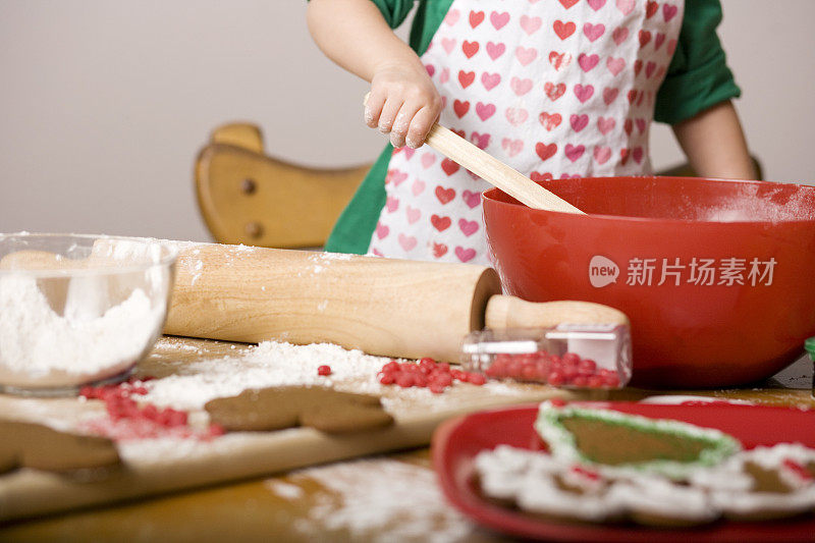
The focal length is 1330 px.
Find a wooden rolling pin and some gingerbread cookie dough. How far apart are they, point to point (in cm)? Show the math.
Wooden rolling pin: at (351, 302), depth ≈ 91.9 cm
Gingerbread cookie dough: at (297, 411), depth ≈ 75.5 cm
Gap across the image ≈ 6.3 cm
Depth gap = 91.9 - 75.5 = 16.4 cm
Distance = √(gap across the image² + depth gap²) = √(6.3² + 16.4²) = 17.6 cm
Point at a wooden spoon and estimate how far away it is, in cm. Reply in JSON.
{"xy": [495, 170], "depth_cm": 92.7}
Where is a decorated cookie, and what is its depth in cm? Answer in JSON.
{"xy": [585, 490], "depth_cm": 65.1}
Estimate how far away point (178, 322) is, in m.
0.959
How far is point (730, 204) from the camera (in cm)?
99.5
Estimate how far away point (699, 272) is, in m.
0.834
